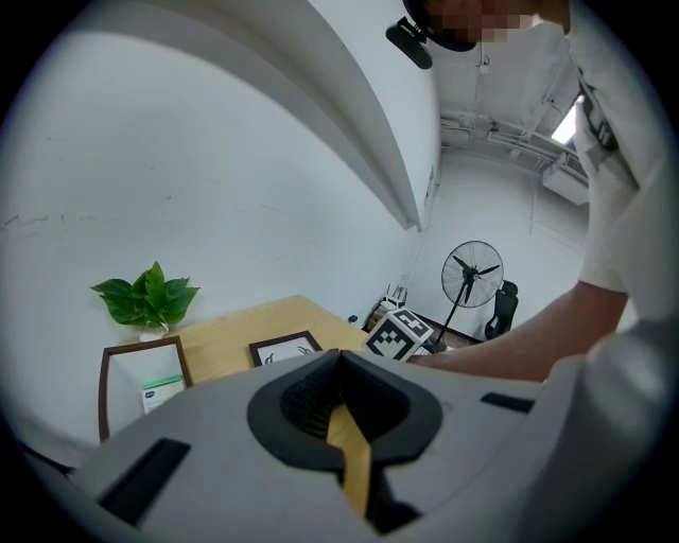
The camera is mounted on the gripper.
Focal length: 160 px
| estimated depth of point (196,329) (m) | 0.30 |
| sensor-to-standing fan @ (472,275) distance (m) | 1.56 |
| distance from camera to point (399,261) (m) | 2.30 |
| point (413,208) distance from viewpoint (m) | 1.46 |
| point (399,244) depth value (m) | 1.97 |
